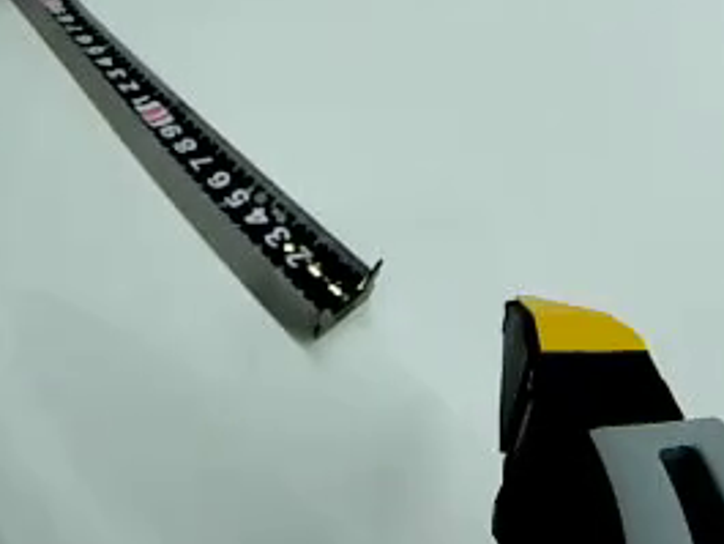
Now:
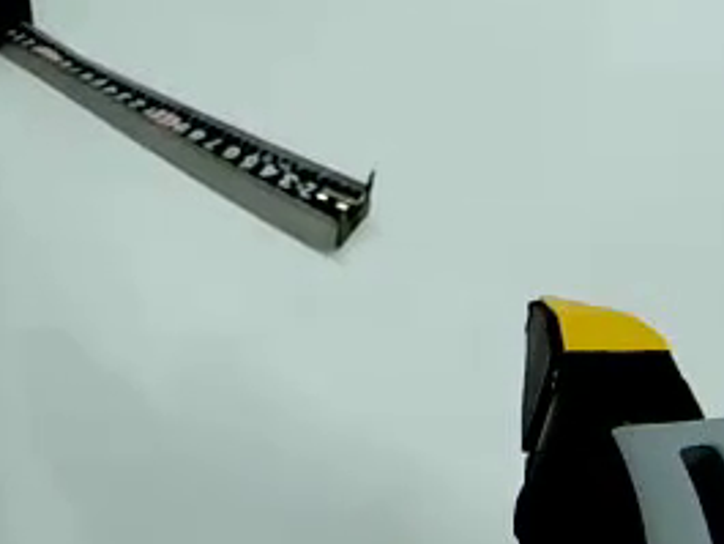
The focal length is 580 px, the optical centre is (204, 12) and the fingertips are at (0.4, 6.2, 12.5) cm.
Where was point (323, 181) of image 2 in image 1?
[319, 249]
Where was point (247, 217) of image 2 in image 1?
[223, 266]
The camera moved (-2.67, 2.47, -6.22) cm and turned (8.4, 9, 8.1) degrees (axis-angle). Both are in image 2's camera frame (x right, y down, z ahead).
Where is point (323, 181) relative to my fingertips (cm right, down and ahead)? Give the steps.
Match in image 1: (319, 249)
Lens distortion: large, but it has little effect on this depth
Without the rotation = (319, 249) rotated by (-8.4, -9, -8.1) degrees = (271, 334)
Disparity in y = 334 - 181 = 153 px
Pixels from centre = 334 - 12 = 322 px
Depth = (focal length * move down - pixels from centre * move ahead) / disparity = (580 * 2.47 - 322 * (-6.22)) / 153 = (1432.6 - (-2002.84)) / 153 = 3435.44 / 153 = 22.5 cm
Right of the camera ~ 4.8 cm
Down from the camera ~ 6.8 cm
From the fingertips = (right, down, depth) - fingertips = (4.8, 6.8, 22.5) - (0.4, 6.2, 12.5) = (4.4, 0.6, 10.0) cm
Between the fingers? no
